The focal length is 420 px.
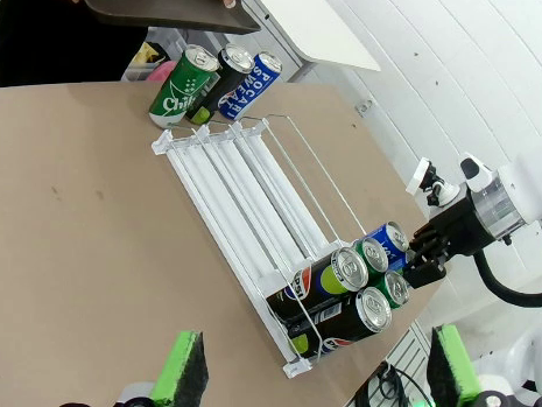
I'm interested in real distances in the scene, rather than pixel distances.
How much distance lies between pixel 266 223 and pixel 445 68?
5.221ft

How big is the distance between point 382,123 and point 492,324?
1181 mm

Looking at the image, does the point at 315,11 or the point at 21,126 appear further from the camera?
the point at 315,11

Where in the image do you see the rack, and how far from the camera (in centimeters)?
(233,186), 64.2 centimeters

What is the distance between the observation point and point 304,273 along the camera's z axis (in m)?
0.51

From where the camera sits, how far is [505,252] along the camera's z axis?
5.892 ft

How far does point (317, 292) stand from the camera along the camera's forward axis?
49.4 cm

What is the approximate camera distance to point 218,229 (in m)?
0.58

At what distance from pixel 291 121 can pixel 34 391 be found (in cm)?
69.3

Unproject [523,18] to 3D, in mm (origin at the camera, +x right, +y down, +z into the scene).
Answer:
(1134, -823, 1521)

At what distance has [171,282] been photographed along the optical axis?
49.6 centimetres

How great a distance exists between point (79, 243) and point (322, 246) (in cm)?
40.4

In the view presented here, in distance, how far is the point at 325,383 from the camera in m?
0.57

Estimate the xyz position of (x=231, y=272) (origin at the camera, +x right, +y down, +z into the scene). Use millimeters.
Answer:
(-53, 93, 565)

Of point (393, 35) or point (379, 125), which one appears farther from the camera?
point (379, 125)

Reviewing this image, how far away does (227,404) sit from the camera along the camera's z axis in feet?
1.50

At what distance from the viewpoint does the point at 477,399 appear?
0.09 m

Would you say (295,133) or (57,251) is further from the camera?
(295,133)
